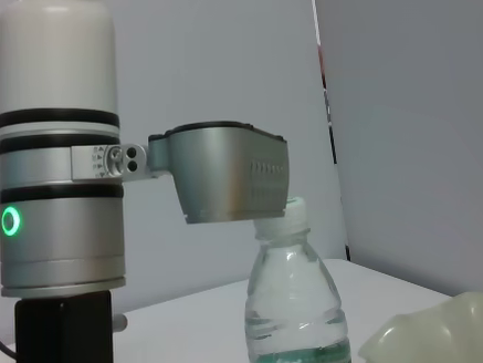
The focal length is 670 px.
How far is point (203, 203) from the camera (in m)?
0.308
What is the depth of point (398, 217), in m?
0.791
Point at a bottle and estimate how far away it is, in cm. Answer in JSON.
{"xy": [294, 318], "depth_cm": 37.0}
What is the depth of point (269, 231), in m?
0.378
